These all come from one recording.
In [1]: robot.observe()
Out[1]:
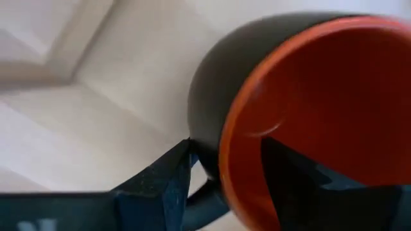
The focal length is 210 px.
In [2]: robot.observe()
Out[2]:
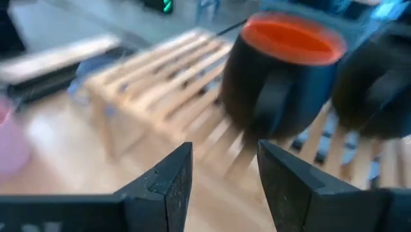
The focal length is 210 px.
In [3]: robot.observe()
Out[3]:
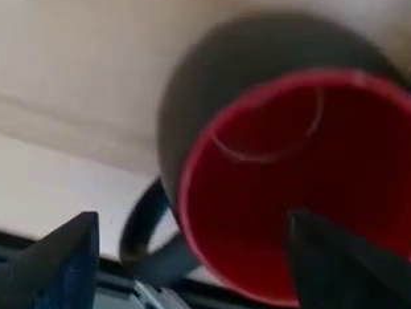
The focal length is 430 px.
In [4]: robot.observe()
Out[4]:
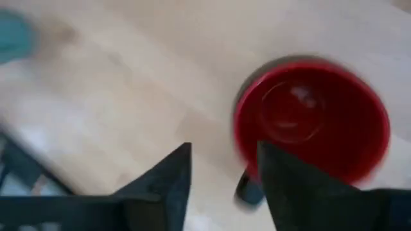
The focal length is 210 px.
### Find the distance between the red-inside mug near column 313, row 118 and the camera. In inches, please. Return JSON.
{"estimate_in": 7.7}

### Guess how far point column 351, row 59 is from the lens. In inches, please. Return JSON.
{"estimate_in": 7.8}

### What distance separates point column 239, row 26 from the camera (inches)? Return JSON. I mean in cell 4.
{"estimate_in": 8.8}

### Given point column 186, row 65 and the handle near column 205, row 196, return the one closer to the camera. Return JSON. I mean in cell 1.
{"estimate": "handle near column 205, row 196"}

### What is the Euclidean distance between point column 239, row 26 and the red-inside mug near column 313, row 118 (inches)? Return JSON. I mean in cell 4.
{"estimate_in": 4.8}

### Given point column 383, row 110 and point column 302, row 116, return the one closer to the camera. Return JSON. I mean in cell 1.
{"estimate": "point column 383, row 110"}

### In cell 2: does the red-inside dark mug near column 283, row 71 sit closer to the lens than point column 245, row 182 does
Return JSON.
{"estimate": true}

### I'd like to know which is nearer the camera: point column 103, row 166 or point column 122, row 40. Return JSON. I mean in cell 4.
{"estimate": "point column 122, row 40"}

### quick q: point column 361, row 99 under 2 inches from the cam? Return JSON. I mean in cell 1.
{"estimate": false}

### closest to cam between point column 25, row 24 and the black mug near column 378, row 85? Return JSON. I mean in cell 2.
{"estimate": "black mug near column 378, row 85"}

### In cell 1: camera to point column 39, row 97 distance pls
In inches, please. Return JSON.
{"estimate_in": 6.2}

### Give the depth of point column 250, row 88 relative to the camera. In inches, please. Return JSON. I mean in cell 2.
{"estimate_in": 7.1}

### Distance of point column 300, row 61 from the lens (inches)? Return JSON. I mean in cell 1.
{"estimate_in": 4.9}

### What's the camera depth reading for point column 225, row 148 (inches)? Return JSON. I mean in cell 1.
{"estimate_in": 2.9}

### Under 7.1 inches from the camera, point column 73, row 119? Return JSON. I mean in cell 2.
{"estimate": false}

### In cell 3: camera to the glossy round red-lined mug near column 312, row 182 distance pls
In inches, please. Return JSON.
{"estimate_in": 9.5}

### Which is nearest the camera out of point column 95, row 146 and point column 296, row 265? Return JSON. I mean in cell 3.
{"estimate": "point column 296, row 265"}

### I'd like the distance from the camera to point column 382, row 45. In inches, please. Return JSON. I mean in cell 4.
{"estimate_in": 7.4}

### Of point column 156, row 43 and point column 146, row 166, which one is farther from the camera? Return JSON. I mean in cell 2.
{"estimate": "point column 156, row 43"}

